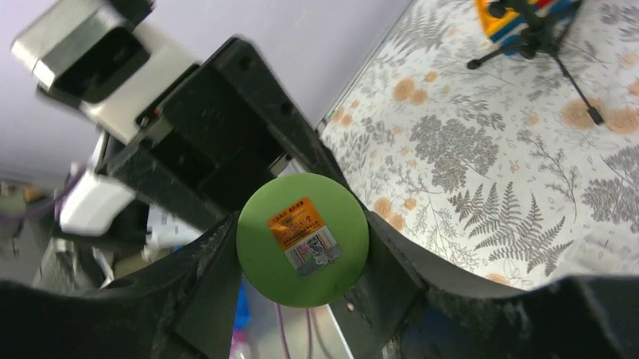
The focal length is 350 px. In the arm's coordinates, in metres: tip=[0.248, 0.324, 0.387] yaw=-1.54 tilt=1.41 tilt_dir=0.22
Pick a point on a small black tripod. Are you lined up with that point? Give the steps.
Small black tripod: pixel (536, 40)
Spot straight below the gripper: (567, 285)
Gap right in the picture ~ 0.061 m, ignoring height (the point only appears left of the landing spot because of the viewpoint)
Gap up in the picture ~ 0.272 m
Picture right, in the arm's axes = (cos(yaw), sin(yaw)) = (cos(-1.54), sin(-1.54)) = (0.031, -1.000)
Picture up, in the arm's axes = (-sin(yaw), cos(yaw)) = (1.000, 0.031)
Move = gap right * picture right + gap up * picture up = 0.061 * (0.031, -1.000) + 0.272 * (1.000, 0.031) = (0.274, -0.053) m
Target = tip + move = (0.248, 0.324) + (0.274, -0.053) = (0.522, 0.271) m
Distance to move = sqrt(0.274**2 + (-0.053)**2) = 0.279 m
Lined up (within 0.02 m)? 0.279 >= 0.02, so no
